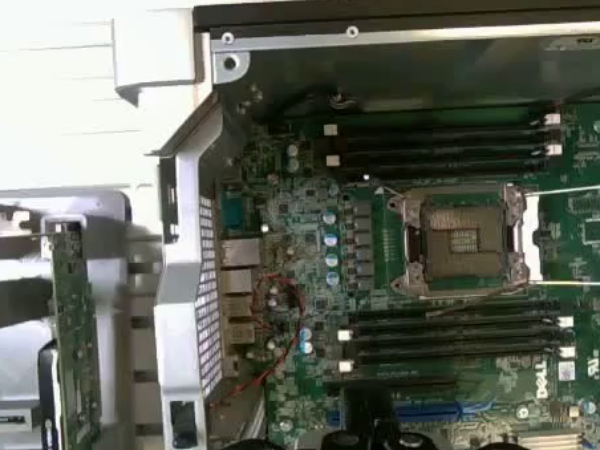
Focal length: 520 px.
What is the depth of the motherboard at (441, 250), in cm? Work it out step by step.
Physical size ≈ 23.0 cm
Endpoints: (436, 112), (449, 443)
Size in the image = sqrt((449 - 436)^2 + (443 - 112)^2) = 331 px
Distance = focal length * physical size / size in the image = 520 * 23.0 / 331 = 36.1 cm
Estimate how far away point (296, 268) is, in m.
0.36
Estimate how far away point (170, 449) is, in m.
0.21
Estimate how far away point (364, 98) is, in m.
0.34
